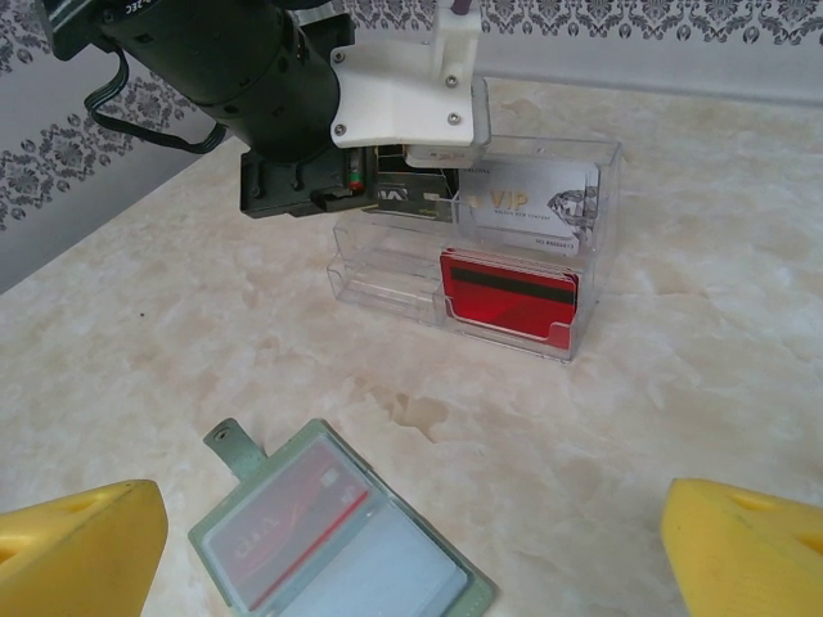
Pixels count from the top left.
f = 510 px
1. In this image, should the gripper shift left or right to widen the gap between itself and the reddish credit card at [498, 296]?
left
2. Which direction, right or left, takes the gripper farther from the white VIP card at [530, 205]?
left
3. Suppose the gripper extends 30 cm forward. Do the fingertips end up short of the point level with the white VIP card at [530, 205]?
no
